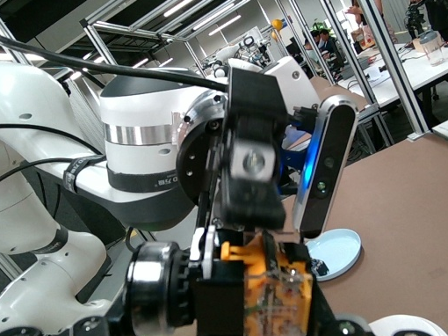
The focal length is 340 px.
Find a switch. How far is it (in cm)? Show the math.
Location: (270, 302)
Edge pixels: (244, 298), (312, 281)
Span in pixels = √((312 − 244)² + (298 − 281)²) = 70 px
Physical span ≈ 2.4 cm
Depth = focal length × physical span ÷ span in pixels = 340 × 2.4 ÷ 70 = 11.7 cm
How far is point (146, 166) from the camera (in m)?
0.317
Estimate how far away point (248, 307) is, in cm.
11.6
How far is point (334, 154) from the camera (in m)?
0.195
